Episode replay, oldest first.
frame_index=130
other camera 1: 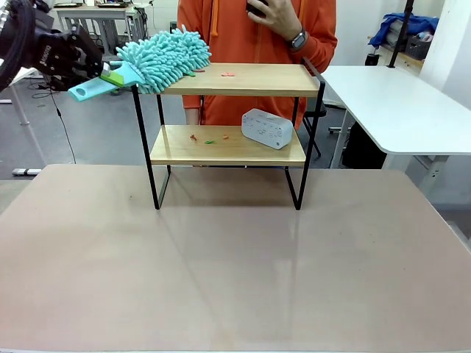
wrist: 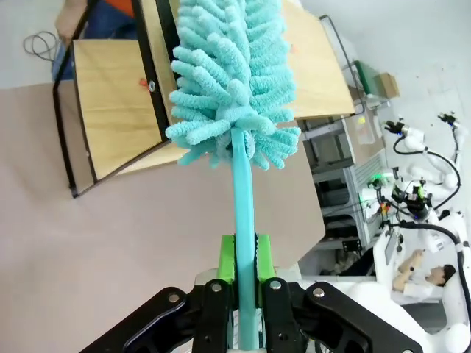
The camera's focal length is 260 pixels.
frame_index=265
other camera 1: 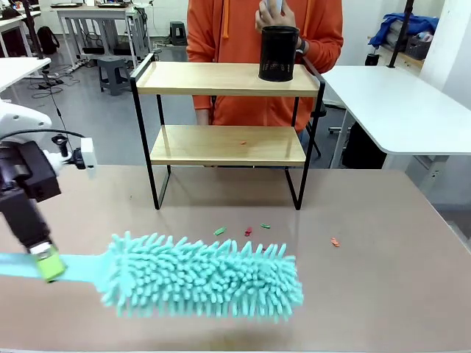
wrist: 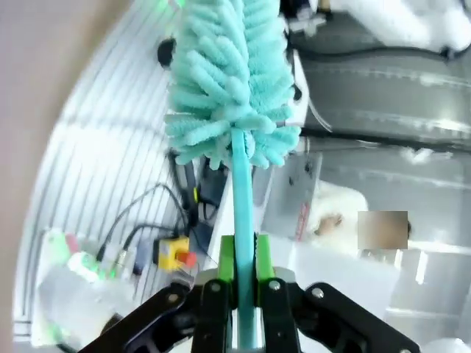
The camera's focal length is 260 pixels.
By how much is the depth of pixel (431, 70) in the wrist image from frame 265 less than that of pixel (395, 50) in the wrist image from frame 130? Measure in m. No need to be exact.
0.34
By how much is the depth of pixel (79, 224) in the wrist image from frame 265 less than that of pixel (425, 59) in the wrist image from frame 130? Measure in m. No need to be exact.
1.95
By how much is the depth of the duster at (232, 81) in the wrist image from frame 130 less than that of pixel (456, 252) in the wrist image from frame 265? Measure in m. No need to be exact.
1.68
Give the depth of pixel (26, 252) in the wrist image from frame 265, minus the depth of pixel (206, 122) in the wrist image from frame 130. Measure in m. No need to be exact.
0.20
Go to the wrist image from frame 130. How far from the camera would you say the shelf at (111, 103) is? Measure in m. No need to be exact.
0.31
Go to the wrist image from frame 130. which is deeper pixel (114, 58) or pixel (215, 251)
pixel (215, 251)
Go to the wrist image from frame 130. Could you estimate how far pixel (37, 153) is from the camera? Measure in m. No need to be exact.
0.35
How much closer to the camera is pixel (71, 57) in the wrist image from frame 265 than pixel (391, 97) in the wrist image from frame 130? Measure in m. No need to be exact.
2.05
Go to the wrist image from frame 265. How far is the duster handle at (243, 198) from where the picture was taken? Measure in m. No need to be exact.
0.13
